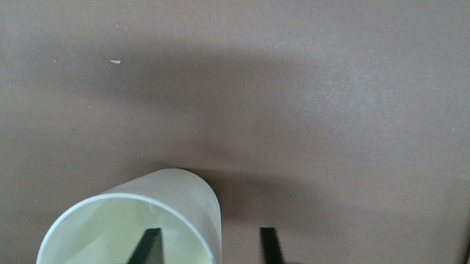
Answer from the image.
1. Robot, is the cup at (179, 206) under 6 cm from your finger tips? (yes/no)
yes
